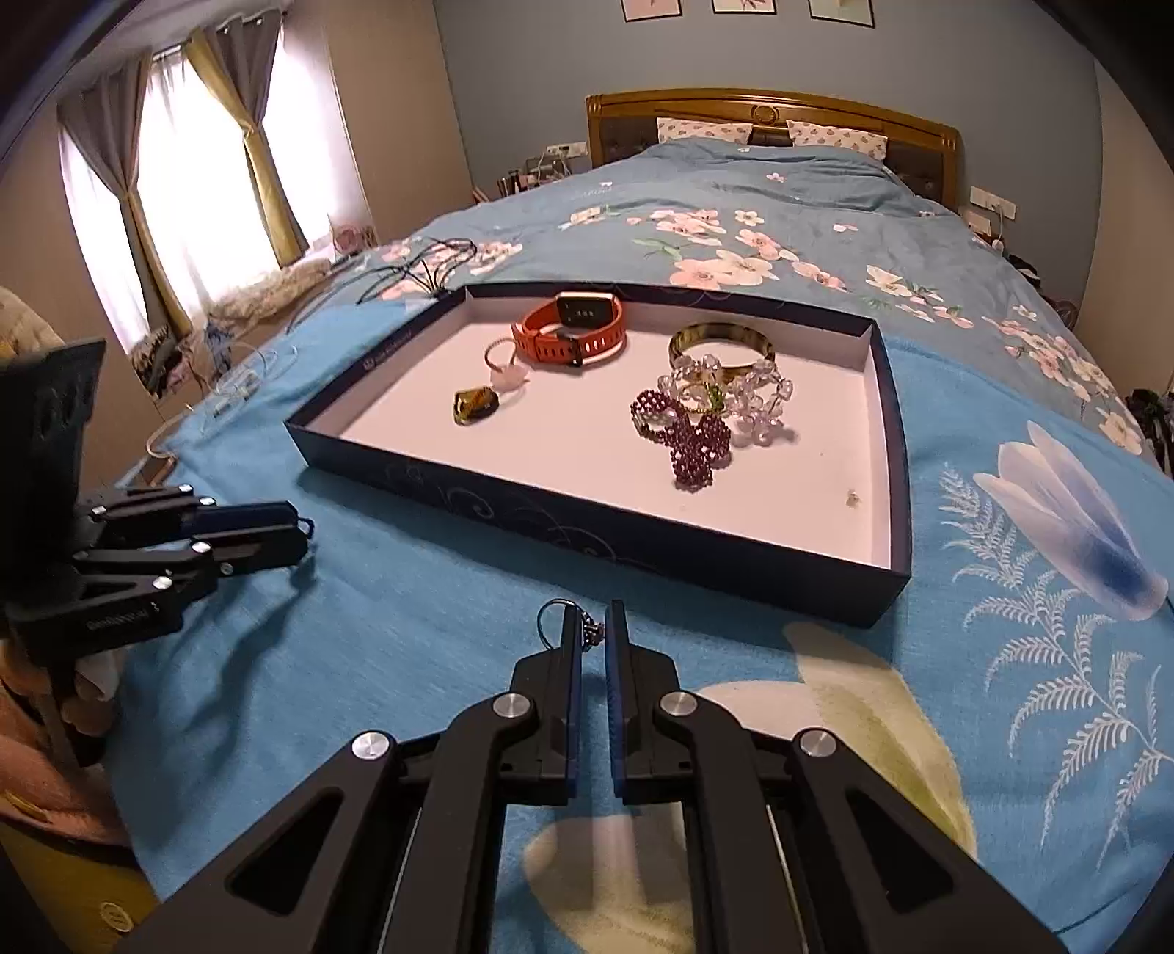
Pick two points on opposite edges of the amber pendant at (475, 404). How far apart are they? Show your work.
Physical size ≈ 2.6 cm
Endpoints: (453, 409), (499, 400)
Size in pixels = √((499 − 453)² + (409 − 400)²) = 47 px
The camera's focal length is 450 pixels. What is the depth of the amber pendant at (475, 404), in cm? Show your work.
Distance = focal length × physical size / size in pixels = 450 × 2.6 / 47 = 24.9 cm
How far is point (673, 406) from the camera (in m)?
0.21
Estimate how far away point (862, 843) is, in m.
0.04
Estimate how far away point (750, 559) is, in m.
0.13
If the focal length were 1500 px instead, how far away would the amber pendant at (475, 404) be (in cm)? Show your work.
Distance = focal length × physical size / size in pixels = 1500 × 2.6 / 47 = 83.0 cm
